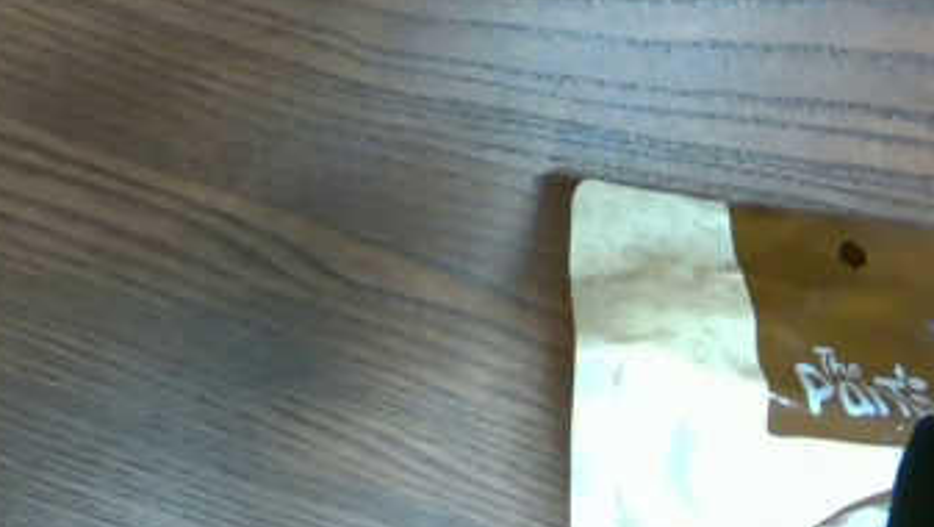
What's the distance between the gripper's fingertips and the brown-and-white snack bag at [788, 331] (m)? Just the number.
0.185
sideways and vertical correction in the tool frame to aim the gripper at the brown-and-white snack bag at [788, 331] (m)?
0.114 right, 0.076 down
